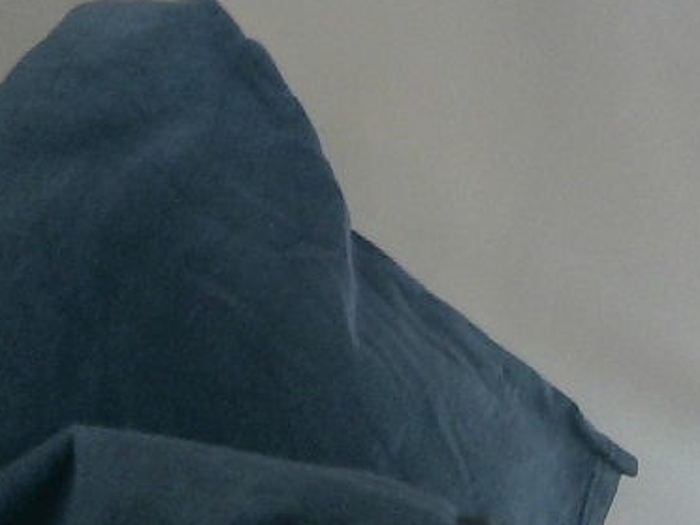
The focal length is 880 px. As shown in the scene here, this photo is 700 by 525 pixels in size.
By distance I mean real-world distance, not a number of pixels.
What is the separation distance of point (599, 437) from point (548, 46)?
188 mm

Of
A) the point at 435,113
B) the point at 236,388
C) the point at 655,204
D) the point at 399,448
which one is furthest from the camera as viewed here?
the point at 655,204

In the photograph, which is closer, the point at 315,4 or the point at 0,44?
the point at 0,44

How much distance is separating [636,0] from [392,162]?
234mm

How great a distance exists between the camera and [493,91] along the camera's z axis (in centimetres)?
39.0

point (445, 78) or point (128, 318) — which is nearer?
point (128, 318)

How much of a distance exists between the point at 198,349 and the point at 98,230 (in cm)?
4.4

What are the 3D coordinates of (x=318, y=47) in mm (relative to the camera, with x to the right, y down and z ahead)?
(-12, -80, 326)

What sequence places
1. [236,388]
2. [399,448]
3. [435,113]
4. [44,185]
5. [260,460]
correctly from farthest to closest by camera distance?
[435,113] > [399,448] > [236,388] > [44,185] > [260,460]

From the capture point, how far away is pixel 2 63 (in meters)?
0.257

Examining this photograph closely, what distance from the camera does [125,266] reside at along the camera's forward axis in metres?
0.252

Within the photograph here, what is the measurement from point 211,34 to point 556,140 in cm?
19.2

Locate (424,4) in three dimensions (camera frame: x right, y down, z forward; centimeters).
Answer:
(3.1, -10.9, 36.7)

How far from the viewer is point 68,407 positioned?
240 mm

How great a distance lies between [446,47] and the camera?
37.3cm

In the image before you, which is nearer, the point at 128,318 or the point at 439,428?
the point at 128,318

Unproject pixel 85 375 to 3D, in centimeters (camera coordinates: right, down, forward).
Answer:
(-7.3, 3.1, 24.4)

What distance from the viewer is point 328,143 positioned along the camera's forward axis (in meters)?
0.322

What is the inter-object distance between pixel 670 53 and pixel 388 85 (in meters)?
0.241

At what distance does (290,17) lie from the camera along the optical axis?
320 millimetres

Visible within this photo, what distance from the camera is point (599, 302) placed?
0.421 m

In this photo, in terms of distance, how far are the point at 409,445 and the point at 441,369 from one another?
34mm

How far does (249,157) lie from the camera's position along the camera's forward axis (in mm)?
282
